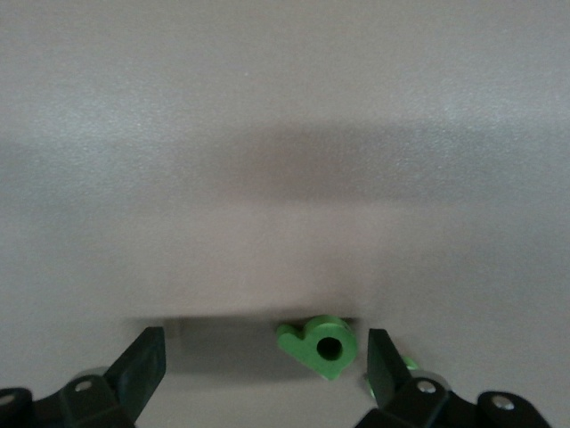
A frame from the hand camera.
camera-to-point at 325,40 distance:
13 centimetres
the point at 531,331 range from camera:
16 centimetres
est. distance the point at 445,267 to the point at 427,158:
5 centimetres
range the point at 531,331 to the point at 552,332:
1 centimetre
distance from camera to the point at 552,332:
16 centimetres
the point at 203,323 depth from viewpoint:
15 centimetres
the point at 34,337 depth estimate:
15 centimetres
